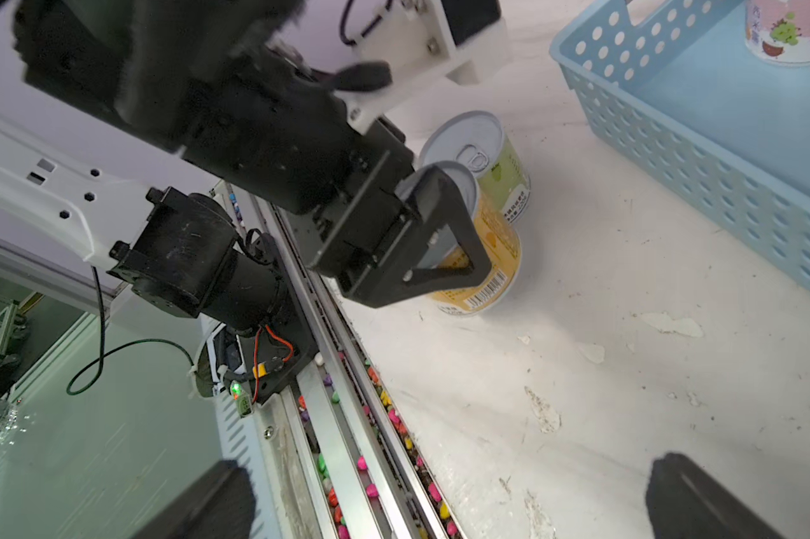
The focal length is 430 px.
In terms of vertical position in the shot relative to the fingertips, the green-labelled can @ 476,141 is further up.
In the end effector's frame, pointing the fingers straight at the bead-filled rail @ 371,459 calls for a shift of 2.2 inches to the left and 7.2 inches down.
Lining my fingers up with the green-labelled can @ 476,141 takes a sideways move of 0.8 inches to the right.
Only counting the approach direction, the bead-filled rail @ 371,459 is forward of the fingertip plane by 5.7 inches.
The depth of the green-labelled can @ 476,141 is 12.9 inches.
